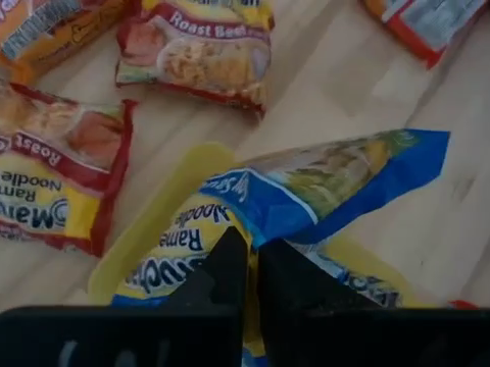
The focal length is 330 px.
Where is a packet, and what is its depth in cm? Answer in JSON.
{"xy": [25, 166], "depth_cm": 22.1}
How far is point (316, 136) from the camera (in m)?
0.30
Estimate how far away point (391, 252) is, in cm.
29.7
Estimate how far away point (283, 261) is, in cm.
7.8
